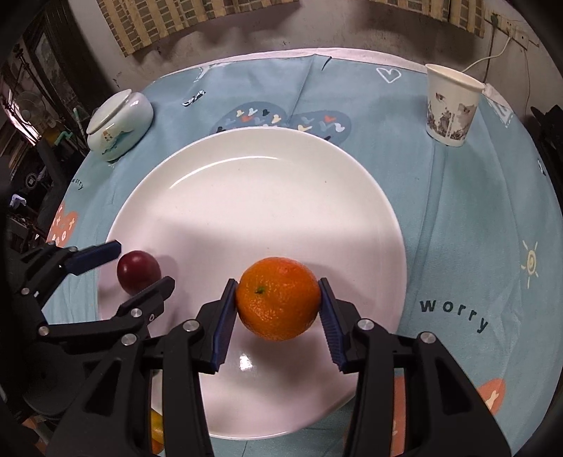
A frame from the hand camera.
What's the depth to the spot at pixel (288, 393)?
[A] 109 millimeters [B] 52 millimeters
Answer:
A
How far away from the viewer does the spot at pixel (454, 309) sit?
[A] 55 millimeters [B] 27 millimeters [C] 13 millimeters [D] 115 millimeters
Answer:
D
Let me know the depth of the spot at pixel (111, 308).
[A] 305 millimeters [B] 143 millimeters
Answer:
B
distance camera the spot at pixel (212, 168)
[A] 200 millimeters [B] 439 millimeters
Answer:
A
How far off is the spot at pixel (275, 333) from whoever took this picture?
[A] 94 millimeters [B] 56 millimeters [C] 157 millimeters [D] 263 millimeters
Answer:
A
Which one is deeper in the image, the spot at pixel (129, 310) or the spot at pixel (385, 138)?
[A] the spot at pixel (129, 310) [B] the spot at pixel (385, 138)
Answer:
B
